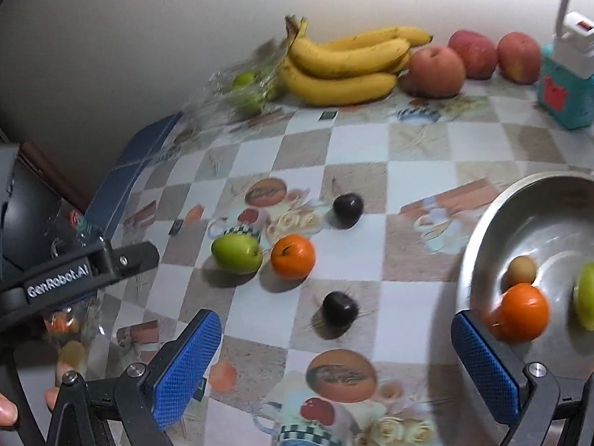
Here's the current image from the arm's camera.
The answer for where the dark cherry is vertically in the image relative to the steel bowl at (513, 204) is down.
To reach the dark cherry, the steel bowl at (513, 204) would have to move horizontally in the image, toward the left.
